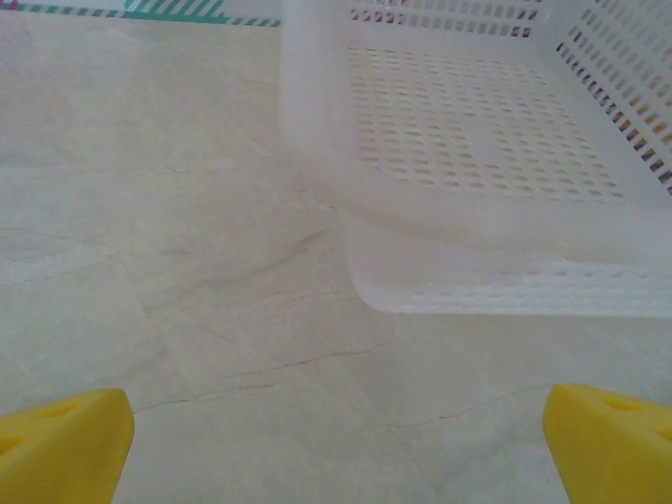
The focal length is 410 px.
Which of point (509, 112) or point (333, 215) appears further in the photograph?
point (509, 112)

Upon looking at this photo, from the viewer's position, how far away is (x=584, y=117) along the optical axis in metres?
0.322

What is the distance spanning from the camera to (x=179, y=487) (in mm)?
141

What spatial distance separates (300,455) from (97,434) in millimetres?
87

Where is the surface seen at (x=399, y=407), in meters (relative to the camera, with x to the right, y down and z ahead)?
(0.028, 0.062, 0.166)

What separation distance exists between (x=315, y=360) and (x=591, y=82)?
0.332 metres

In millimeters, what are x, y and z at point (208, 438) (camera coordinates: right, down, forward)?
(-45, 68, 152)

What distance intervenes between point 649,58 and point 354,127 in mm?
217

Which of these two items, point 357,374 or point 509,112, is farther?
point 509,112

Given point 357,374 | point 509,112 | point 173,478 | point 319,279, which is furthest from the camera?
point 509,112

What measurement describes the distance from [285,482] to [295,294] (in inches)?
3.11

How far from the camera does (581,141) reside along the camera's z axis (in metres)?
0.300

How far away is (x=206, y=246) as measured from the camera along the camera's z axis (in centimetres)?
20.6

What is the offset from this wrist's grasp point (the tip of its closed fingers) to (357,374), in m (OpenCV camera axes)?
(0.010, 0.016, 0.081)

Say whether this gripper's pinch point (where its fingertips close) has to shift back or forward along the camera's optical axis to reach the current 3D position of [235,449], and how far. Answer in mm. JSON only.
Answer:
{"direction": "forward", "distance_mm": 58}

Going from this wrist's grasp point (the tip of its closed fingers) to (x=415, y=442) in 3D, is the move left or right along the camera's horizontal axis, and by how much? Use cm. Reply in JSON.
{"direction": "right", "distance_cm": 3.1}

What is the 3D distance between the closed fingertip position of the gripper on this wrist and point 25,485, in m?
0.057

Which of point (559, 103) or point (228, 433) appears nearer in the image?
point (228, 433)

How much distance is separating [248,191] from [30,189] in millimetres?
114

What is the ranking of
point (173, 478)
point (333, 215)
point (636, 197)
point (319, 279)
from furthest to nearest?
point (636, 197), point (333, 215), point (319, 279), point (173, 478)

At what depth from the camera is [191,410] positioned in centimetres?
15.7

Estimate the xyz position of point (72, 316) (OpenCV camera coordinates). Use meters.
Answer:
(-0.111, 0.027, 0.175)

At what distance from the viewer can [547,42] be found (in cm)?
37.1

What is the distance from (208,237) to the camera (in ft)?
0.688

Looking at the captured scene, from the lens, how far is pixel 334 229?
22.2 cm

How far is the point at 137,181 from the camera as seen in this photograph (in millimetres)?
229

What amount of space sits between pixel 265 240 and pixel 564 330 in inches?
6.08
